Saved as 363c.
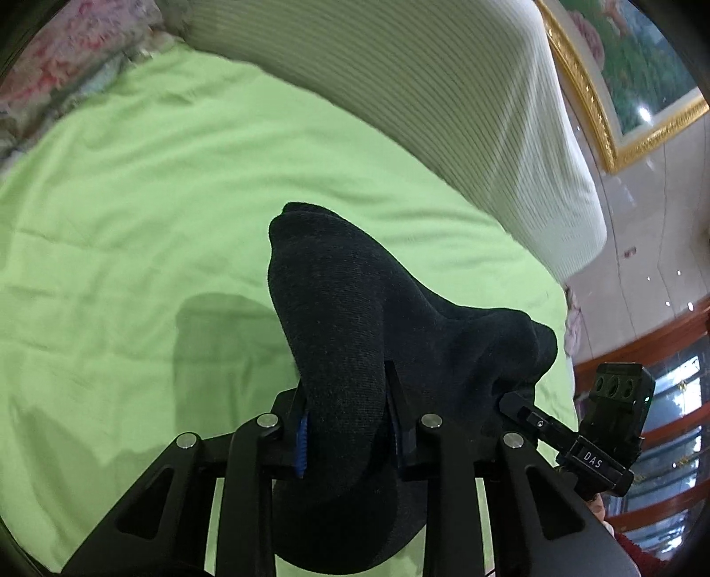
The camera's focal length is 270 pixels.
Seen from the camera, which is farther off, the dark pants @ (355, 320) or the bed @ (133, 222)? the bed
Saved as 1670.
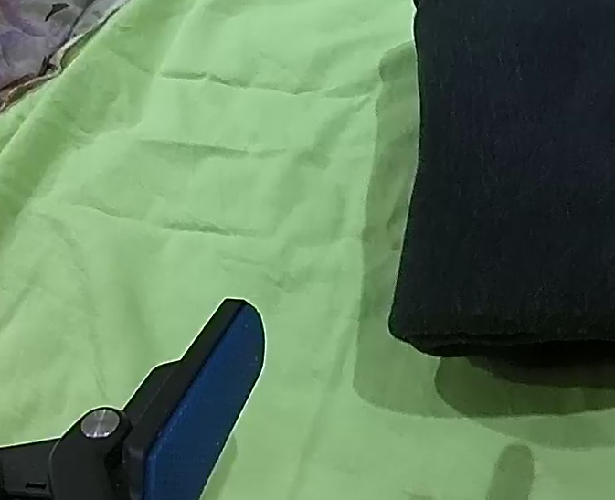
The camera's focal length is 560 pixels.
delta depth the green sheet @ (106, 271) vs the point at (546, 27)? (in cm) roughly 7.9 cm
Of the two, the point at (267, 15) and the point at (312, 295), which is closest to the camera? the point at (312, 295)
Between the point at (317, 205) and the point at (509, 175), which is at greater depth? the point at (317, 205)
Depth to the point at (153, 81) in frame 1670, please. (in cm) roughly 29.2 cm
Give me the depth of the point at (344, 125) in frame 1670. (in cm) roughly 24.8 cm
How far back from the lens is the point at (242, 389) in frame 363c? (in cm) roughly 17.3 cm
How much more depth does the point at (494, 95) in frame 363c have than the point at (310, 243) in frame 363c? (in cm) roughly 13.5 cm
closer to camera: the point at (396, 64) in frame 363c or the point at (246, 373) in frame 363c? the point at (246, 373) in frame 363c
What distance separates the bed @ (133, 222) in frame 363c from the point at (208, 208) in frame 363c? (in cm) roughly 6.8 cm
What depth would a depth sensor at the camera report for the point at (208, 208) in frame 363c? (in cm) roughly 20.2 cm
